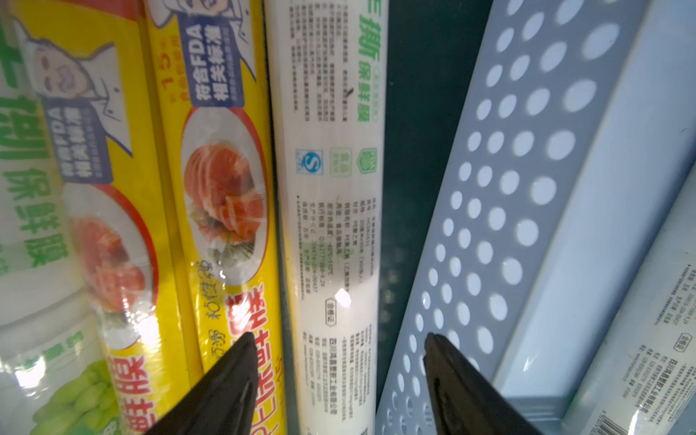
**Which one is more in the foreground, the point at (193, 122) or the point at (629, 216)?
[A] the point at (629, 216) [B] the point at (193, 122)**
[B] the point at (193, 122)

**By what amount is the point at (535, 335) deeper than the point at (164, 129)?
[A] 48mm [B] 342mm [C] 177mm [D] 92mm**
[D] 92mm

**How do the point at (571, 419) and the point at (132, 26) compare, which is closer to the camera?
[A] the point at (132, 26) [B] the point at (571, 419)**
[A] the point at (132, 26)

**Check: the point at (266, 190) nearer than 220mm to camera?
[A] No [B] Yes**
[B] Yes

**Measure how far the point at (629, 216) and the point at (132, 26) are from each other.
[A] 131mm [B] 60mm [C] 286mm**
[C] 286mm

